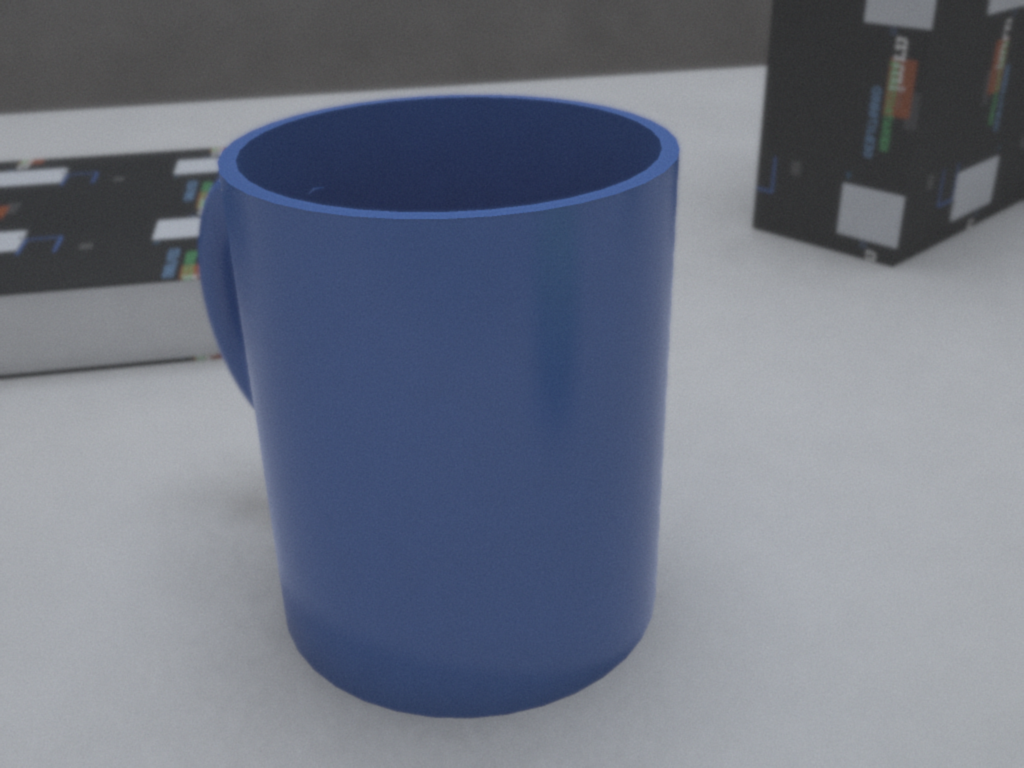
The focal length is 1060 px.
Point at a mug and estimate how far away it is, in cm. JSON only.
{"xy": [454, 385], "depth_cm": 15.8}
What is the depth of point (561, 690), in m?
0.19
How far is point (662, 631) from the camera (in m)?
0.21
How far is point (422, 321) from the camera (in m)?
0.15
